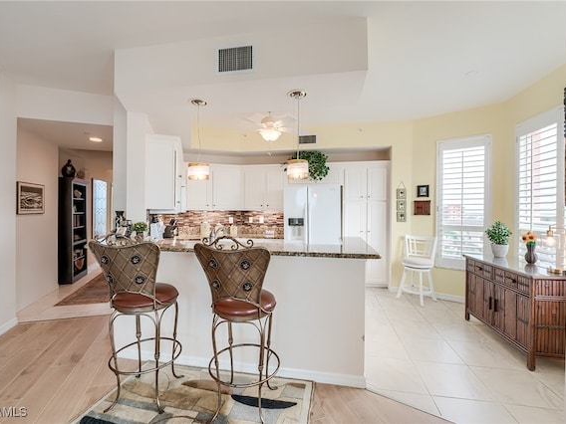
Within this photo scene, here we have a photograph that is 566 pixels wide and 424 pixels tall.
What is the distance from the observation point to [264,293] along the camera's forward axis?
6.31 feet

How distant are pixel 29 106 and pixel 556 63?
19.7 ft

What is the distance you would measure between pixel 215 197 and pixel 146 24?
130 inches

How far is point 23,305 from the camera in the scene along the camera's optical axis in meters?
3.65

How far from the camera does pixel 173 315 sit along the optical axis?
244 centimetres

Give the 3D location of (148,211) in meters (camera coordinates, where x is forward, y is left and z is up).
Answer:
(3.20, 1.65, 0.01)

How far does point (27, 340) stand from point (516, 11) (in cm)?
547

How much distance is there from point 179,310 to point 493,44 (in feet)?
12.5

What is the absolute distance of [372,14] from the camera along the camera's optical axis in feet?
6.73

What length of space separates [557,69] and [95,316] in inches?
245

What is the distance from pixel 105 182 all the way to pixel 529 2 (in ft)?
24.9

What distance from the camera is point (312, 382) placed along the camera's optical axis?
2.17 m

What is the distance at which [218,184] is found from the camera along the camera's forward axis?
5.16m

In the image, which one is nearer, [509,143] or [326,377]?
[326,377]

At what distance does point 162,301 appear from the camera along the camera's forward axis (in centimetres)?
189

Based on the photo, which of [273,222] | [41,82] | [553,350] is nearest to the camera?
[553,350]

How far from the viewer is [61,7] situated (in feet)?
6.27

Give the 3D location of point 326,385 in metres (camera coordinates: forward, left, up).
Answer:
(2.15, -0.35, -1.41)

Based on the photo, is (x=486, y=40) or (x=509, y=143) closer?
(x=486, y=40)

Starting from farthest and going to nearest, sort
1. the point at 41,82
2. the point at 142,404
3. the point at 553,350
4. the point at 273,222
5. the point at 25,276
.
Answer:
1. the point at 273,222
2. the point at 25,276
3. the point at 41,82
4. the point at 553,350
5. the point at 142,404

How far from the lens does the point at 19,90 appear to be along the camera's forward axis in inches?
124

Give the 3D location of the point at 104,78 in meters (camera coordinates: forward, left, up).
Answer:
(2.96, 2.05, 1.53)

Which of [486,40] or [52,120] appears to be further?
[52,120]
